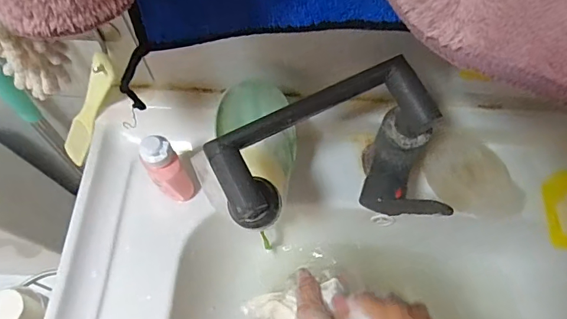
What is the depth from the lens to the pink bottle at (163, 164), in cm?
47.7
